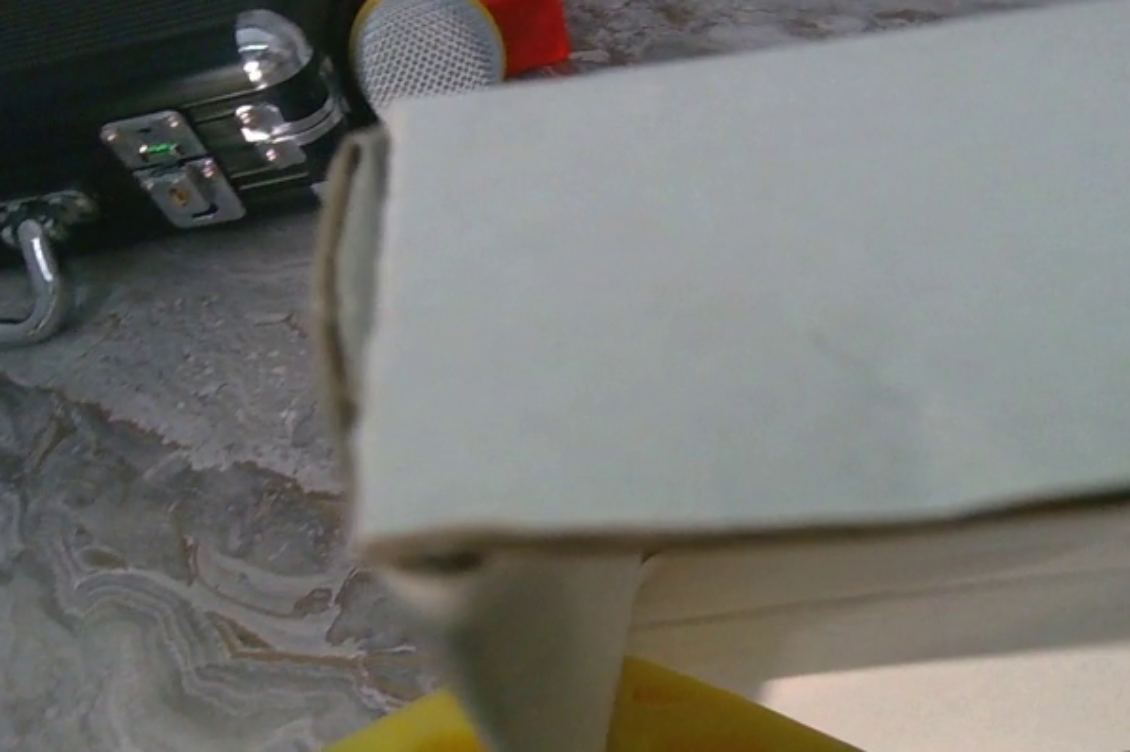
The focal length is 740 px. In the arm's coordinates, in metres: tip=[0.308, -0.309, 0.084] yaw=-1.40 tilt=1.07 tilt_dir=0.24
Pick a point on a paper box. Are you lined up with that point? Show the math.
Paper box: at (771, 284)
Where the gripper would land if lowered vertically: (582, 695)
Gap right in the image ≈ 0.018 m
Gap up in the image ≈ 0.007 m
Image right, in the arm's axes = (cos(yaw), sin(yaw)) = (cos(-1.40), sin(-1.40)) = (0.170, -0.985)
Image up, in the arm's axes = (-sin(yaw), cos(yaw)) = (0.985, 0.170)
Move = gap right × image right + gap up × image up = 0.018 × (0.170, -0.985) + 0.007 × (0.985, 0.170) = (0.010, -0.017) m
New position = tip + move = (0.308, -0.309) + (0.010, -0.017) = (0.318, -0.326) m
Length of the move = √(0.010² + (-0.017)²) = 0.01972 m
Lined up (within 0.02 m)? 0.01972 < 0.02, so yes
